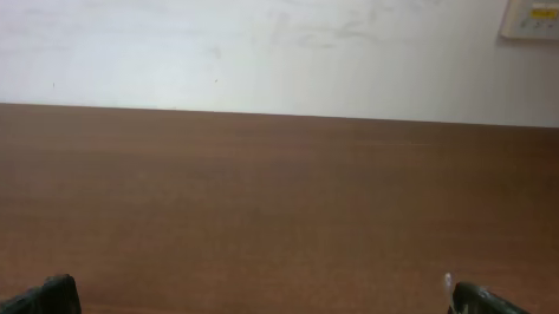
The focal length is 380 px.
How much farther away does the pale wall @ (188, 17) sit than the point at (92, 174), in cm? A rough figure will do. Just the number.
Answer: 11
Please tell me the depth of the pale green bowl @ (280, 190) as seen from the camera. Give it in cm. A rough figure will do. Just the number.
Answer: not in frame
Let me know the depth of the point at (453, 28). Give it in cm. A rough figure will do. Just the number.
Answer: 57
